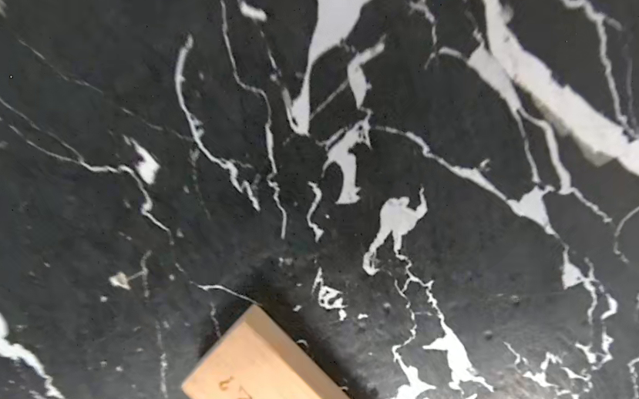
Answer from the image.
Input: How far away from the viewer does the point at 176,378 sit, in cm? No need to be exact. Digits only.
Output: 14
Input: Tell me how far into the scene the point at 557,272 sits, measured from the camera. [cm] No need to be exact. Digits only.
Output: 13
Input: camera to the point at 132,305 distance pls
[cm] No need to be exact. Digits only.
Output: 14
